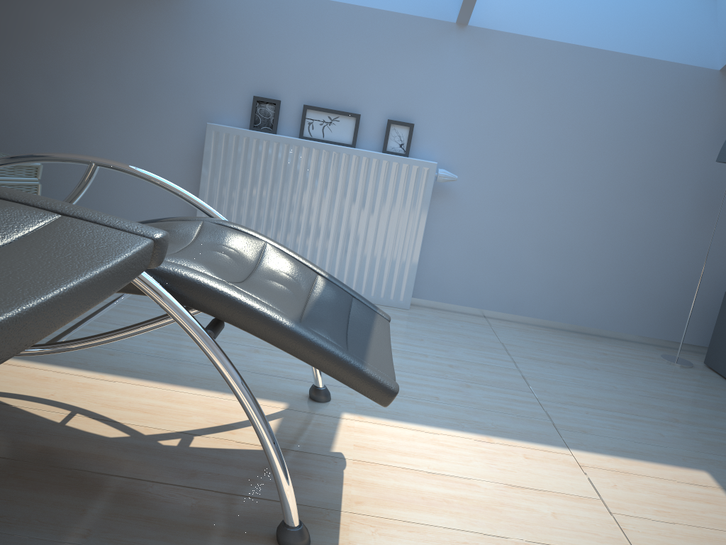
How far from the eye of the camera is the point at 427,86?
3.28m

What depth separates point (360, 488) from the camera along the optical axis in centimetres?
161

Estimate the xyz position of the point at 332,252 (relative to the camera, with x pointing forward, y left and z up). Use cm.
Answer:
(335, 16, 10)

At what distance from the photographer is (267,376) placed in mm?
2209

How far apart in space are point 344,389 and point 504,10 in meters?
2.21

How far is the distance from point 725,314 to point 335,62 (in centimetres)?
239

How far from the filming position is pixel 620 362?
10.2ft

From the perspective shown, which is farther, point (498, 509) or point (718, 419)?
point (718, 419)

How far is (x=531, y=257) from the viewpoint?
3469 millimetres

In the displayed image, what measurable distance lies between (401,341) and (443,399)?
606 mm

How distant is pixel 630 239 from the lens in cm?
344

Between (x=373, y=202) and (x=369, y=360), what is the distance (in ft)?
6.29

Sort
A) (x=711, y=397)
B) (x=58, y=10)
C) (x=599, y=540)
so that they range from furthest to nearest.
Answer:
1. (x=58, y=10)
2. (x=711, y=397)
3. (x=599, y=540)

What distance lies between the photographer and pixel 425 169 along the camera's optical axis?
3.25 meters

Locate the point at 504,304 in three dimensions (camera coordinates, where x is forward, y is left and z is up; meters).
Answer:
(3.53, -0.79, -0.18)

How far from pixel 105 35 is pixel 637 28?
2.76 metres

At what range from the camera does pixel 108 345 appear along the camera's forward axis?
2.23 meters

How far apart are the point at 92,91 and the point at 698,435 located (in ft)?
10.6

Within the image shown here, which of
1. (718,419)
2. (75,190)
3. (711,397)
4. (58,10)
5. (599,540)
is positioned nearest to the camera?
(599,540)

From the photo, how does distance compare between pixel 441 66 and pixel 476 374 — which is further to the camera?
pixel 441 66

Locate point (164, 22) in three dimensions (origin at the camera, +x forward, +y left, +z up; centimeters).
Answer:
(322, 102, 128)

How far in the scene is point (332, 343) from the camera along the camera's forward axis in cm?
138

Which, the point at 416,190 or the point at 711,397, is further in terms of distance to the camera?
the point at 416,190
